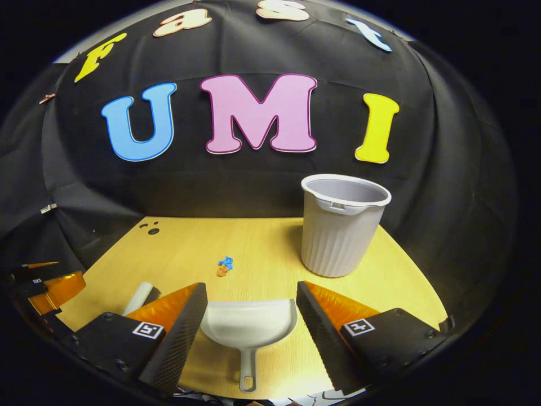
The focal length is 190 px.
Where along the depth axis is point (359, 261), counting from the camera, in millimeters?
415
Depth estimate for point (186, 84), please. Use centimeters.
41.1
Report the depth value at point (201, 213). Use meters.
0.714
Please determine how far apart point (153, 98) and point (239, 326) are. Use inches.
30.4
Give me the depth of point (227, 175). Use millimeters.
616
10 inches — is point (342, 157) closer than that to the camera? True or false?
false
